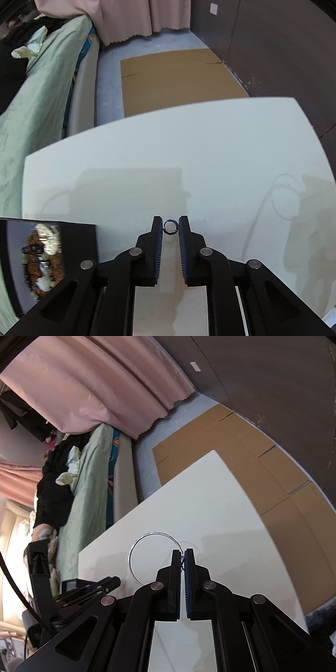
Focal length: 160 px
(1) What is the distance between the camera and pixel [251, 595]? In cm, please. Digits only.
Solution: 12.3
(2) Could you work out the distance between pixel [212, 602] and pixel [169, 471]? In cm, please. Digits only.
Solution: 98.2
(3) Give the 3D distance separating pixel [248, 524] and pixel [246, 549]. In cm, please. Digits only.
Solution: 2.8
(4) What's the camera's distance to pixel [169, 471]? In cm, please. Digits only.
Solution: 101.4
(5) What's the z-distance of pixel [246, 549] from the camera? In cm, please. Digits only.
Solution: 14.7
